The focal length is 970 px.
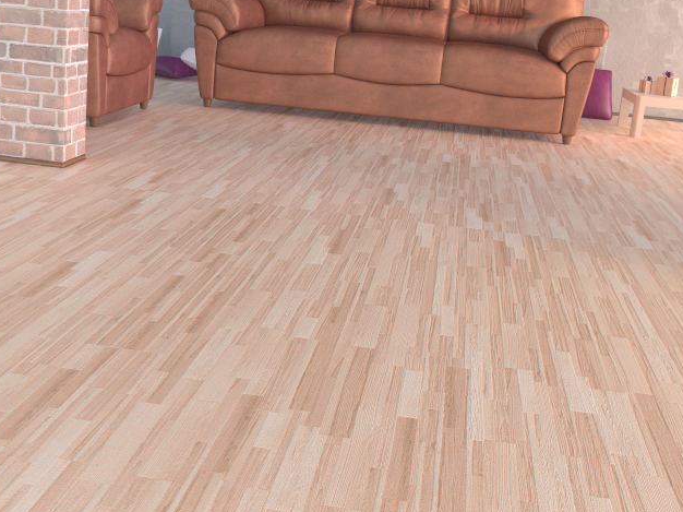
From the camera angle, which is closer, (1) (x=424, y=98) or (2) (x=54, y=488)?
(2) (x=54, y=488)

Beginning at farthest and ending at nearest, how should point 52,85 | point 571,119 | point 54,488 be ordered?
point 571,119 > point 52,85 > point 54,488

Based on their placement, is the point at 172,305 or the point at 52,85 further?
the point at 52,85

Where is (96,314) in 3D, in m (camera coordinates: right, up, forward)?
(-0.50, -0.12, 1.99)

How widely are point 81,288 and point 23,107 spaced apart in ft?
4.66

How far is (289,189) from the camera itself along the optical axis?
334 cm

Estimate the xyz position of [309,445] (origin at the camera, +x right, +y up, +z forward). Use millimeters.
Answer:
(-50, -294, 1522)

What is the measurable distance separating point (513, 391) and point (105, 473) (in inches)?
30.7

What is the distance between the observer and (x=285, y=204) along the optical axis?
10.2ft

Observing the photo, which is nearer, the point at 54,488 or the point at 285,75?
the point at 54,488

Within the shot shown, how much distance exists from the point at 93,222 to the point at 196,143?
1.44 meters

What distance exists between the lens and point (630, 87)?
19.6ft

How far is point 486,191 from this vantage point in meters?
3.62

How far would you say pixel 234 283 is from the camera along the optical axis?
7.46ft

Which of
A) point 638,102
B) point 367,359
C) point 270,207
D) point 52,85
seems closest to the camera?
point 367,359

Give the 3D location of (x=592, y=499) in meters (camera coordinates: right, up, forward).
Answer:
(0.37, -0.35, 1.44)

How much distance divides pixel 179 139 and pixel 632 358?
102 inches

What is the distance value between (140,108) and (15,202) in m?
2.20

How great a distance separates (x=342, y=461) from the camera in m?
1.48

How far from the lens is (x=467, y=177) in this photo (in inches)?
152

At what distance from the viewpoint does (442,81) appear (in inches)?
197

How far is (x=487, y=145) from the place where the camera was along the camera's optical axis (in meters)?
4.74

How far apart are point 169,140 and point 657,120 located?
3769 mm
